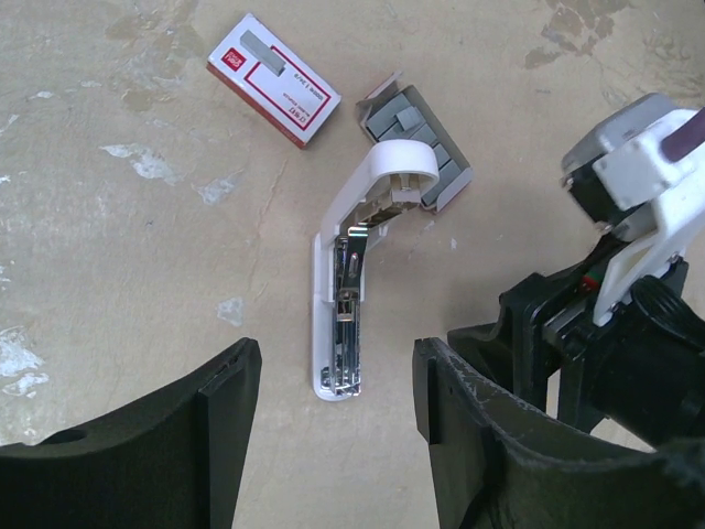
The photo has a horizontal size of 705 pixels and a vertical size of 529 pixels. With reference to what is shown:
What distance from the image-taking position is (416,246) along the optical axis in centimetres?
31.3

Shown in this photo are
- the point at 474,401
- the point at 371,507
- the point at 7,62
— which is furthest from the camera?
the point at 371,507

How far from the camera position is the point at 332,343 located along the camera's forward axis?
0.276 meters

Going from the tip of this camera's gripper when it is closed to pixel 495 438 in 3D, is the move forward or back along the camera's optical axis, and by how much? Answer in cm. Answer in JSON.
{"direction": "back", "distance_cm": 7.5}

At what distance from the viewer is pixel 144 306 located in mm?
263

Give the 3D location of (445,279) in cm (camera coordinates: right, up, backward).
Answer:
(6.3, -1.0, -32.0)

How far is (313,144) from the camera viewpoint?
29.0cm

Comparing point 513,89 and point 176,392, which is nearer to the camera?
point 176,392

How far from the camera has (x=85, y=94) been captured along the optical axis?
0.252 meters

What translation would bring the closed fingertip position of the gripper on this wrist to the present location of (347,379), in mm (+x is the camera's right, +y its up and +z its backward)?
(0, -42, -133)

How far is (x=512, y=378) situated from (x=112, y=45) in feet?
0.897

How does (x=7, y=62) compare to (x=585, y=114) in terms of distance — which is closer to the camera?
(x=7, y=62)

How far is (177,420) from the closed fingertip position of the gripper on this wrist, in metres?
0.070

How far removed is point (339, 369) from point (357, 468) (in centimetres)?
7.6

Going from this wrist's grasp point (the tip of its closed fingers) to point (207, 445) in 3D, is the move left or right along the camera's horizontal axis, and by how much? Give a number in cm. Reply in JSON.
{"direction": "left", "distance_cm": 2.6}

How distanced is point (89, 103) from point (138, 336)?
0.127 m

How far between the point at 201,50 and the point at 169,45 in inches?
0.66

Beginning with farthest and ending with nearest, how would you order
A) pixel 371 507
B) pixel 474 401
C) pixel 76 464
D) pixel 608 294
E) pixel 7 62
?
pixel 371 507 > pixel 7 62 > pixel 608 294 > pixel 474 401 > pixel 76 464

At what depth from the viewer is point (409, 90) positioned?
29.7cm

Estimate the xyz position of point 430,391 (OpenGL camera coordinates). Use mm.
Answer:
(20, -33, -121)

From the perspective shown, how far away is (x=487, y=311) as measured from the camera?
331mm

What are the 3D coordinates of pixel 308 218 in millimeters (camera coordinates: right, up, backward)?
(-26, 28, -290)

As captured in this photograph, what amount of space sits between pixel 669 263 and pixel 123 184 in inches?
10.64

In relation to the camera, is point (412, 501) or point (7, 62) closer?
point (7, 62)

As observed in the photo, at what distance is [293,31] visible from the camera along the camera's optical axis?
0.284m

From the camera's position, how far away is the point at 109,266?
0.257 meters

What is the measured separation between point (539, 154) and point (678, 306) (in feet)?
0.580
